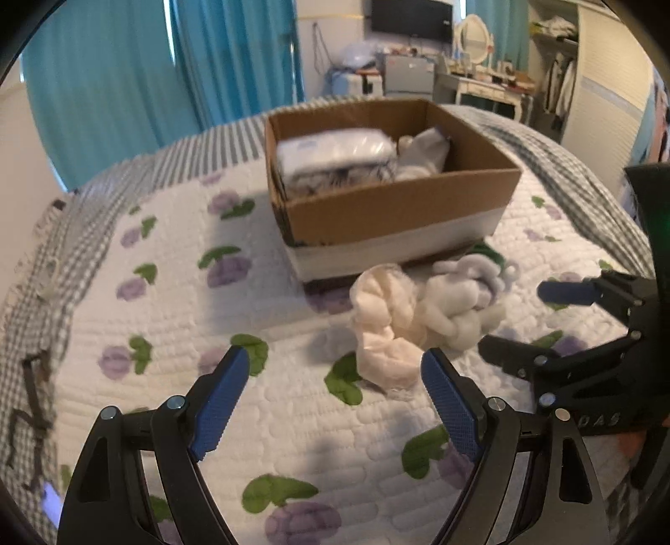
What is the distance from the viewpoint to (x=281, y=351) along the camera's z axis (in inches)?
8.21

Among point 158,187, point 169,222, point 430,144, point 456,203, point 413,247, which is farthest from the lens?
point 158,187

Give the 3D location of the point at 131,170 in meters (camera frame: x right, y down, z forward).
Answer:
(-0.494, -0.273, 0.447)

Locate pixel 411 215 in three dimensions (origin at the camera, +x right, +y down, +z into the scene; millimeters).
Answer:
(58, -49, 179)

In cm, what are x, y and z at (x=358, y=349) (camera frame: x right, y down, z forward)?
(1.9, 4.9, 18.4)

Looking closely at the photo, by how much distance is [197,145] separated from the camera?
17.92 inches

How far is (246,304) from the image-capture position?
0.770 feet

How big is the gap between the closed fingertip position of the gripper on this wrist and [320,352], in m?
0.080

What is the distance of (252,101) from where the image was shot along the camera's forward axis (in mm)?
1666

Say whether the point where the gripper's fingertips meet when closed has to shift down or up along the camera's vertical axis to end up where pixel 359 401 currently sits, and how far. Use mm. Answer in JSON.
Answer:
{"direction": "down", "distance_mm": 54}

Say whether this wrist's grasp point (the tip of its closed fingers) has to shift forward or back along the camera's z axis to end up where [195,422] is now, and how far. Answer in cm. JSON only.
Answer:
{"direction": "back", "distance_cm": 6.9}

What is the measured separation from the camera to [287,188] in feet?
0.537

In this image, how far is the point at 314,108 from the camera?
0.255 meters

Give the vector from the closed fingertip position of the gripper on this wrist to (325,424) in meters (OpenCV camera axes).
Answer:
(-0.005, 0.068, 0.036)

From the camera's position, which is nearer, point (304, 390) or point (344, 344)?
point (304, 390)

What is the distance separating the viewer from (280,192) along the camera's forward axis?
6.49 inches

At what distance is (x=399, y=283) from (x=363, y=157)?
0.091 metres

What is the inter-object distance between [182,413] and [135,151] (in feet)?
4.636

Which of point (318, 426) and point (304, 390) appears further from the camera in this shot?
point (304, 390)

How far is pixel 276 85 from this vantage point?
1.603m

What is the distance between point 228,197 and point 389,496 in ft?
1.224

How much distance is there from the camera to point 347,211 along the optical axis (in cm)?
16.2

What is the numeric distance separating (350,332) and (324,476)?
12.0 cm

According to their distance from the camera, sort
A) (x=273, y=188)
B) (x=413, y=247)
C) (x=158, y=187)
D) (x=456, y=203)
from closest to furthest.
(x=273, y=188) → (x=456, y=203) → (x=413, y=247) → (x=158, y=187)

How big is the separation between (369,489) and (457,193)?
222 mm

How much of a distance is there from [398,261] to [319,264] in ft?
0.230

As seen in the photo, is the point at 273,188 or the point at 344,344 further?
the point at 344,344
